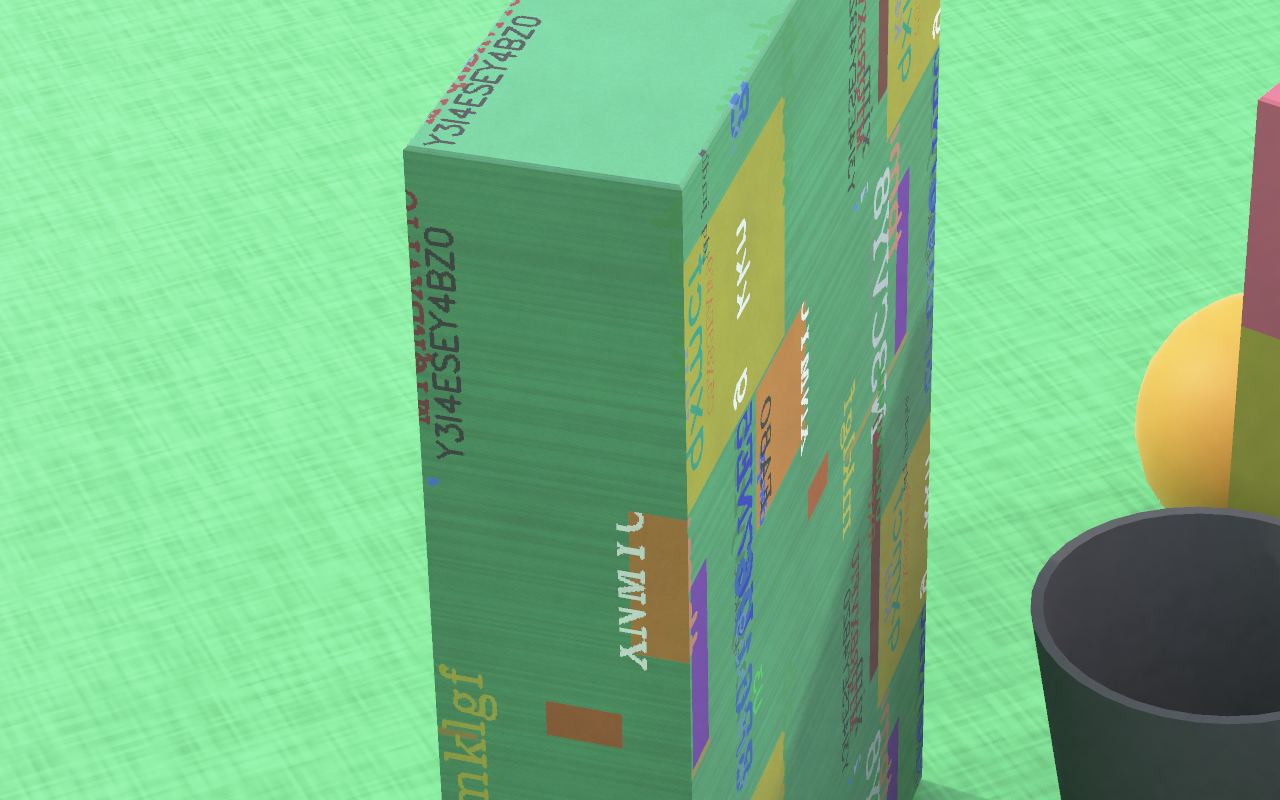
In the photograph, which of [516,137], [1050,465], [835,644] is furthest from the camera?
[1050,465]

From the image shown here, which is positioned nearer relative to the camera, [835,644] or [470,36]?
[835,644]

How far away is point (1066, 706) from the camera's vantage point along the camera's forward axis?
97.0cm

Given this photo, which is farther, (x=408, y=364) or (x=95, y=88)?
(x=95, y=88)

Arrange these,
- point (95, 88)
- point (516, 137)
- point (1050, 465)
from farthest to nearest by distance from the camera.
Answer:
1. point (95, 88)
2. point (1050, 465)
3. point (516, 137)

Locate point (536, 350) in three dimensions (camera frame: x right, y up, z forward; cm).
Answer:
(-2.0, 0.9, 77.0)

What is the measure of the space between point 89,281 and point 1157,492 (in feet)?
1.161

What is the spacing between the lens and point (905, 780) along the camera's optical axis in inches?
40.72

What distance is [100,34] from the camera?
140.5 cm

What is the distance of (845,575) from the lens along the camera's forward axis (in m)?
0.927

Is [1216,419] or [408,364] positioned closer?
[1216,419]

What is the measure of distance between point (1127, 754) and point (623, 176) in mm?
277

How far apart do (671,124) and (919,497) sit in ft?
0.840

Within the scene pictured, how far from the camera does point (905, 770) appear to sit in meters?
1.032

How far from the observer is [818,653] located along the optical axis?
2.991 feet

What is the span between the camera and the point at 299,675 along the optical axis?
3.603 feet

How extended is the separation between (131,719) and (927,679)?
8.40 inches

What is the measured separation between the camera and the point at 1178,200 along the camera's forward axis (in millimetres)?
1297

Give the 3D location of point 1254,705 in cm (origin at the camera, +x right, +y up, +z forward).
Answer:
(15.6, -7.8, 103.0)

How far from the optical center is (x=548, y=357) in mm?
770

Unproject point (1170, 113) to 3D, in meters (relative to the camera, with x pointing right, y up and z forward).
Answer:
(0.176, 0.095, 1.344)

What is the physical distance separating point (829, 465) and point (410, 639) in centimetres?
24.7

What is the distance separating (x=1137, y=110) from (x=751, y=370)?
0.561 m
